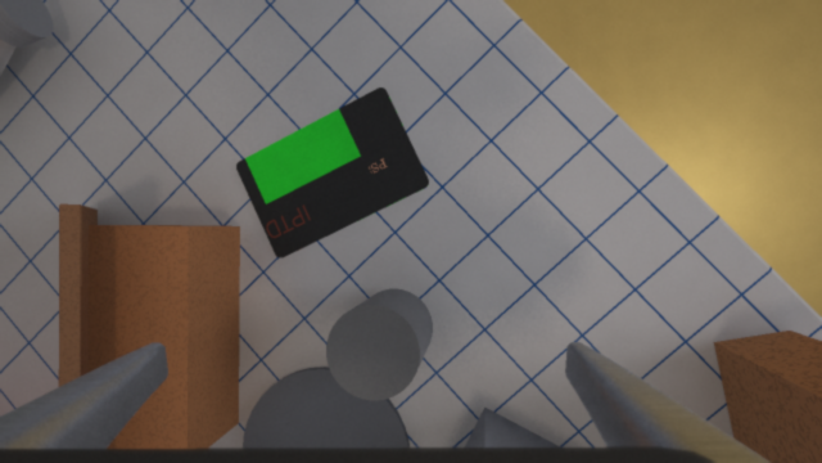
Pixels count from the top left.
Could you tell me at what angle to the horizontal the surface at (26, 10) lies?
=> 90 deg
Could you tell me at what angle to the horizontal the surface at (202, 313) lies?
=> 90 deg
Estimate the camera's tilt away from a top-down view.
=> 8 deg
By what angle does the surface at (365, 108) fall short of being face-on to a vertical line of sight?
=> 0 deg
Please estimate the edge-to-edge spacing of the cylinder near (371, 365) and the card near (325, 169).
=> 3.6 centimetres
